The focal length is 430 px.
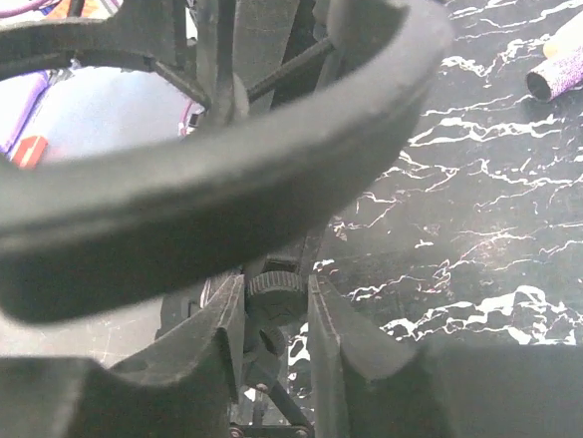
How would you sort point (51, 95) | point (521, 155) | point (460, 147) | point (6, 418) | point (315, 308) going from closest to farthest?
point (6, 418) → point (315, 308) → point (521, 155) → point (460, 147) → point (51, 95)

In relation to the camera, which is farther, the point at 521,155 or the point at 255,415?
the point at 521,155

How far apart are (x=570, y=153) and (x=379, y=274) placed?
214 millimetres

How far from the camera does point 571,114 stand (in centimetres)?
43.3

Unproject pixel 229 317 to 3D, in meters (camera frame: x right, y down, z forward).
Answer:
(-0.015, 0.023, 0.101)

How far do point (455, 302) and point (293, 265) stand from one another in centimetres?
25.7

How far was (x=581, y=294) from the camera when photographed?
333 mm

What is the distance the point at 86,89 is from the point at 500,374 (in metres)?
0.98

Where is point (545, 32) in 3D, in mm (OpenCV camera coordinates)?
(298, -218, 512)

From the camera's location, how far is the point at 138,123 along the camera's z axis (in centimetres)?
71.7

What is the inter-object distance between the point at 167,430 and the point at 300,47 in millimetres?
146

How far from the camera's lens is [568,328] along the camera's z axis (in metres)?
0.32

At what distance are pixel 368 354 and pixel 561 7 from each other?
24.12 inches

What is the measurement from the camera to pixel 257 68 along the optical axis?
0.16 metres

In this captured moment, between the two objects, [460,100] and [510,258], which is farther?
[460,100]

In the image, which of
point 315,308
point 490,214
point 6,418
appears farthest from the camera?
point 490,214

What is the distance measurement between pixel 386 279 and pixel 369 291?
0.063 ft

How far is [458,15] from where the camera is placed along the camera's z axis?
1.924 feet

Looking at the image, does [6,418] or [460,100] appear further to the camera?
[460,100]

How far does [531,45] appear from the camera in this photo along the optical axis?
507 mm

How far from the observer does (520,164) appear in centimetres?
41.9

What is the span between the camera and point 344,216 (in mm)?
458

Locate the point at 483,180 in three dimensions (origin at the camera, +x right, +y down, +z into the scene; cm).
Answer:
(18.8, -3.8, 42.4)
